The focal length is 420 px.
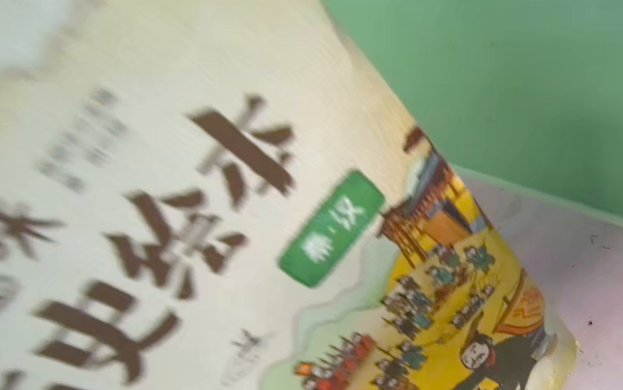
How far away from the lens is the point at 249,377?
5.25 inches

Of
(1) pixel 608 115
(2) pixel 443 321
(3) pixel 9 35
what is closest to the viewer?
(3) pixel 9 35

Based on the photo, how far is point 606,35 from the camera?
0.709ft

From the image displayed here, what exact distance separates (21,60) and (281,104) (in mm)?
49

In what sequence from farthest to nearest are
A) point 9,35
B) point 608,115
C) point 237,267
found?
point 608,115 → point 237,267 → point 9,35

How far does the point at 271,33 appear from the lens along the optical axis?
0.376ft

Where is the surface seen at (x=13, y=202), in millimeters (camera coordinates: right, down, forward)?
(-61, 3, 113)

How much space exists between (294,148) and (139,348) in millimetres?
65

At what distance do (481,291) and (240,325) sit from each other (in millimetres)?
89

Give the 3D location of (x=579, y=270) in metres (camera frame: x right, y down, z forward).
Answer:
(0.203, 0.051, 0.285)

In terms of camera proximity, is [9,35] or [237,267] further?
[237,267]

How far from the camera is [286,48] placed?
0.381 ft

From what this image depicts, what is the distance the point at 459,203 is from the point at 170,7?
93 millimetres

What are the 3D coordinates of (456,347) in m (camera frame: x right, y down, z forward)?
(0.057, 0.057, 0.157)

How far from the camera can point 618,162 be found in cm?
18.3

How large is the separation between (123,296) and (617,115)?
0.723ft

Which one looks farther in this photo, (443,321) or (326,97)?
(443,321)

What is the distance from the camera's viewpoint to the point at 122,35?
0.112m

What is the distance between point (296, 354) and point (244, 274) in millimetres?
31

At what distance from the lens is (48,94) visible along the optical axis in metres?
0.111

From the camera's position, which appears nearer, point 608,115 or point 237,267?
point 237,267

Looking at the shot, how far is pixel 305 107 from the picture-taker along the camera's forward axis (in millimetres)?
120

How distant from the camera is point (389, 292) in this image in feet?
0.457
